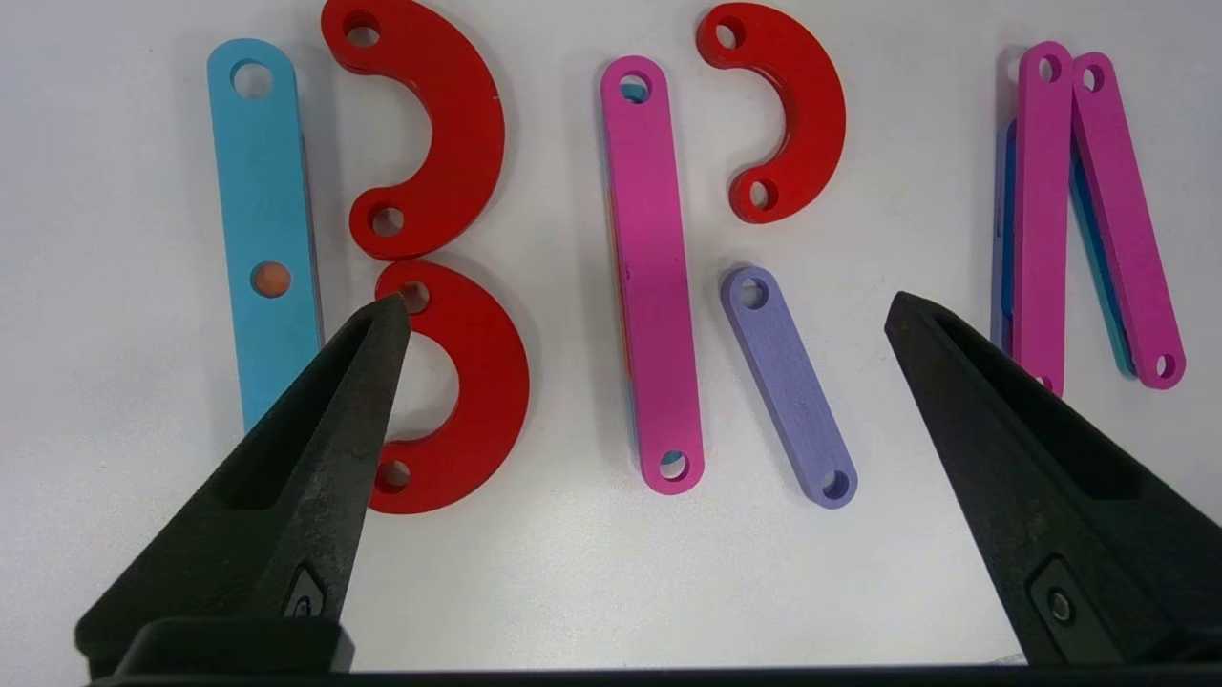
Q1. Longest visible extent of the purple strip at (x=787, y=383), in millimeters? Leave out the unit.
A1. 88

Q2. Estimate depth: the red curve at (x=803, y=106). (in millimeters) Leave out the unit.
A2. 197

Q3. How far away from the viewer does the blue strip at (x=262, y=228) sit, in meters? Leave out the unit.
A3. 0.157

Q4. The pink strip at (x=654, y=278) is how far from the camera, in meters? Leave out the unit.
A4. 0.188

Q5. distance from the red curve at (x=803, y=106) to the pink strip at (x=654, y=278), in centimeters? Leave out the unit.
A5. 7.5

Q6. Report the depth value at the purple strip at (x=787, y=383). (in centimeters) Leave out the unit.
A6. 20.1

